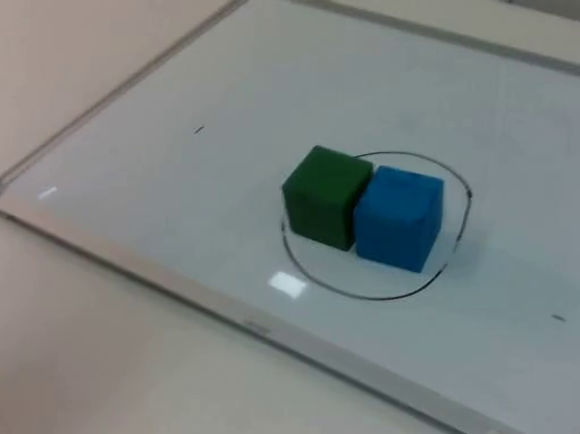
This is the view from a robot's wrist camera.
Which side edge of the image, right or left, would the blue cube located at <400, 210> reach if pushed sideways along the longest route out?
left
If the hand sits mid-frame, which side of it, left or right, has more room to spare because of the blue cube located at <400, 210>?
left
